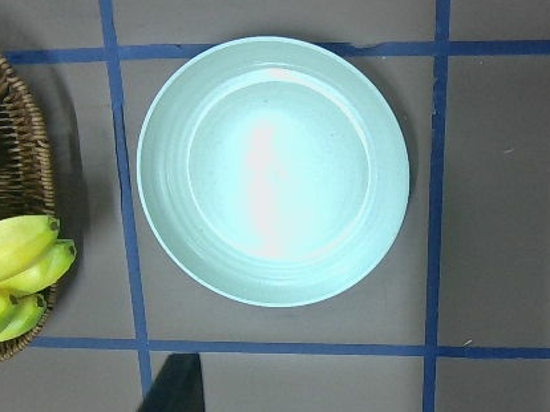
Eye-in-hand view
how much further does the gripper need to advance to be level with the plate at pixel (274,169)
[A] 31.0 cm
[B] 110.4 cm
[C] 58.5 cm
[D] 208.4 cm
A
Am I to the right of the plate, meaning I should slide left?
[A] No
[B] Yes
B
